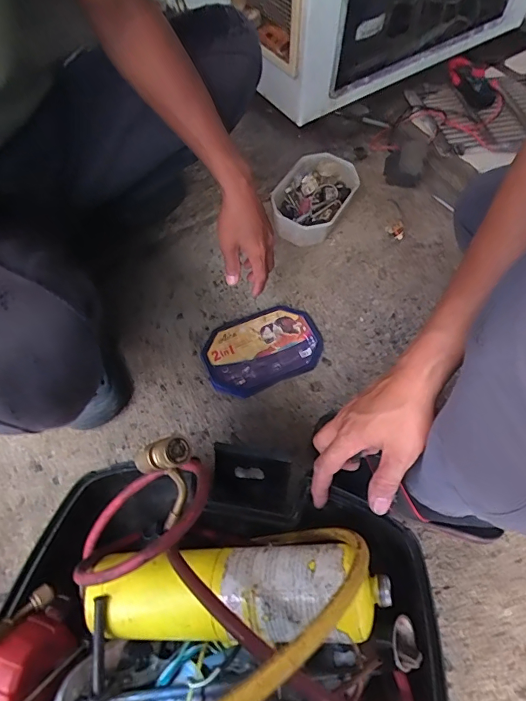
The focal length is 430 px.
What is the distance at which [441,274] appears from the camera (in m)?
0.753

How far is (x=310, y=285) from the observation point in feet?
2.421

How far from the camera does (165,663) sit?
1.403 ft

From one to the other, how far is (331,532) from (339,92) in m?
0.804

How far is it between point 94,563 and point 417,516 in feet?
1.236

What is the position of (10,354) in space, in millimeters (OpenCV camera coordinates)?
(-168, 2, 283)

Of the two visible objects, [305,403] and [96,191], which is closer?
[96,191]

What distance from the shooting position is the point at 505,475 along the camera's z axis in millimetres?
248

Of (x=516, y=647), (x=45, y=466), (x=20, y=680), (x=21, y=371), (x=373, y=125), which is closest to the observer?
(x=21, y=371)

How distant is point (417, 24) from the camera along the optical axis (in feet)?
3.231

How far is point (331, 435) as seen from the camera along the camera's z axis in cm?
43.7

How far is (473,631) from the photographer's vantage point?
0.505m

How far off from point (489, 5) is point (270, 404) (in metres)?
1.011

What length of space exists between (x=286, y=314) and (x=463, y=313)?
362 millimetres

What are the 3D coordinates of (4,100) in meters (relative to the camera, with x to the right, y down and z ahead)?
(-0.226, -0.218, 0.373)

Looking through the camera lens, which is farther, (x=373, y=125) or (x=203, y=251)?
(x=373, y=125)

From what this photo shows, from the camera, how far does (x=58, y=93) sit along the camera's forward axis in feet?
1.524

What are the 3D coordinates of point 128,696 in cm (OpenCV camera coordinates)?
(-12.0, 30.9, 38.1)

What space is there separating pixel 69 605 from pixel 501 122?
1072 millimetres

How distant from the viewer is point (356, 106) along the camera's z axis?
876mm

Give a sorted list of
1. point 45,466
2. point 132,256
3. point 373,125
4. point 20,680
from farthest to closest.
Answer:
point 373,125 > point 132,256 > point 45,466 > point 20,680

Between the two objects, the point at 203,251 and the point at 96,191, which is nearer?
the point at 96,191

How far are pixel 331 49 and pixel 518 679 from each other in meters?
0.948
